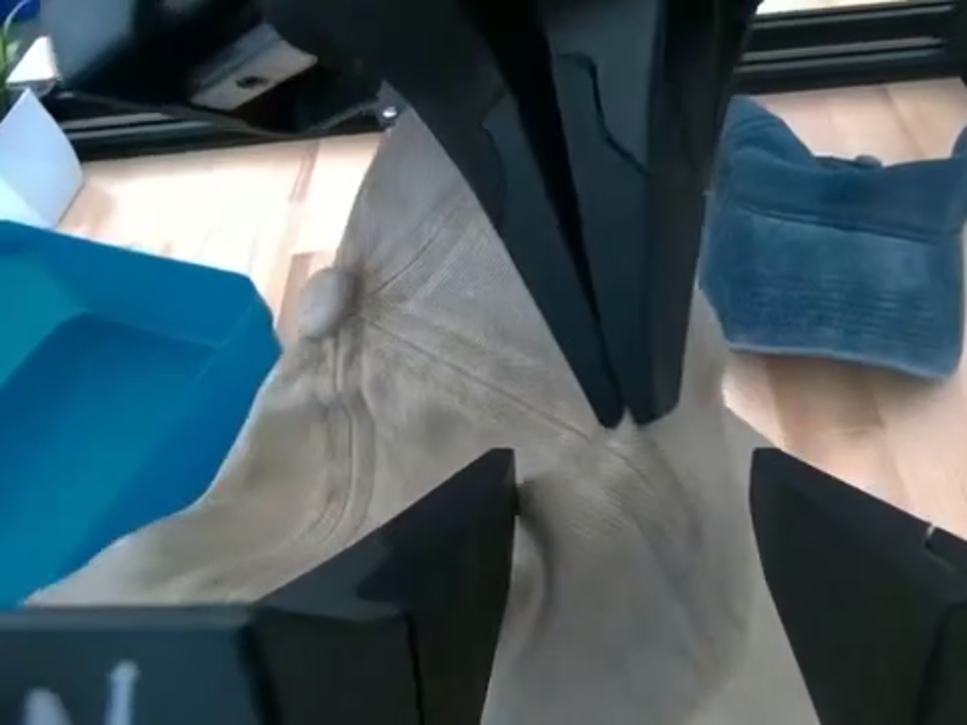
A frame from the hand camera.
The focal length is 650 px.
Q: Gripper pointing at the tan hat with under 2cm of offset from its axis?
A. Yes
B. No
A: B
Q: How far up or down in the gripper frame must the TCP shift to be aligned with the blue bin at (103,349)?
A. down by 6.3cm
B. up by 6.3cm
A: A
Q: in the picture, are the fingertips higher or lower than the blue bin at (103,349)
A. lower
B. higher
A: A
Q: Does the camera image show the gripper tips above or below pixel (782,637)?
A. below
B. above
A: B
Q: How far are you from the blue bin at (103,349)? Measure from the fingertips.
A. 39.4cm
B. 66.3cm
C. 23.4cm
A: A
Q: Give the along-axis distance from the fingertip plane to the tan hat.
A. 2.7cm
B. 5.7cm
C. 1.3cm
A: A
